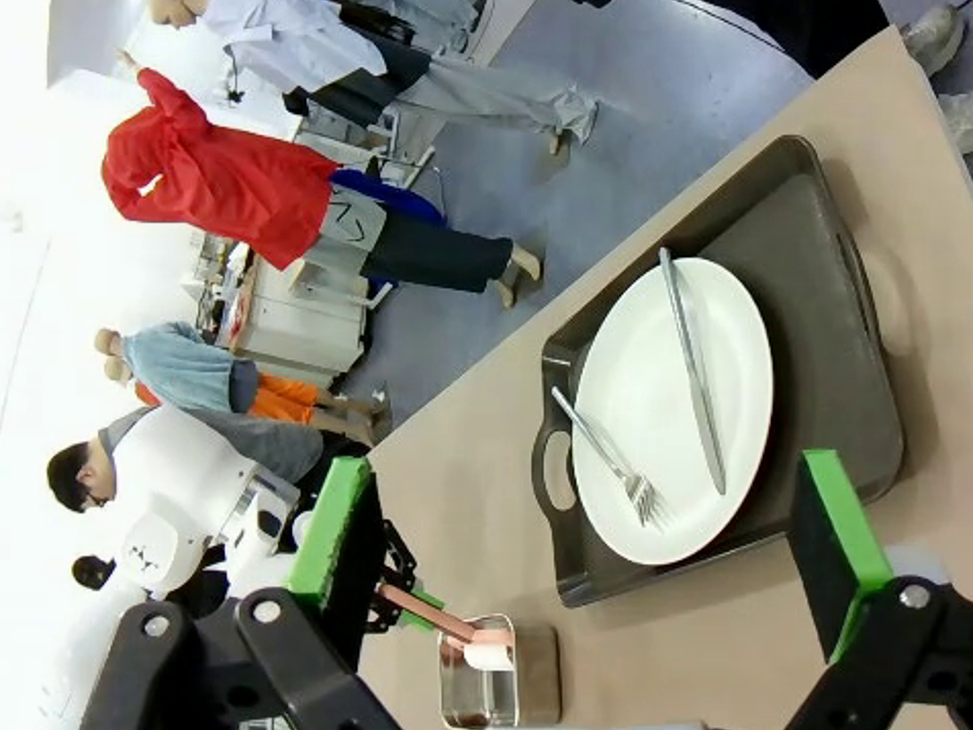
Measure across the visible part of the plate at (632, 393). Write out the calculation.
Physical size ≈ 25.3 cm
Edge pixels: (663, 562), (683, 260)
Apparent size = √((683 - 663)² + (562 - 260)²) = 303 px
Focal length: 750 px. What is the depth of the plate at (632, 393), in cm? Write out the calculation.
Distance from the camera = focal length × physical size / apparent size = 750 × 25.3 / 303 = 62.6 cm
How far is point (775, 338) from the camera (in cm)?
55.3
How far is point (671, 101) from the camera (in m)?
2.25
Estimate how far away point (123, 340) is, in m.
3.27
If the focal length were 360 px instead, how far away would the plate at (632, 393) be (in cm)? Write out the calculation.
Distance from the camera = focal length × physical size / apparent size = 360 × 25.3 / 303 = 30.1 cm
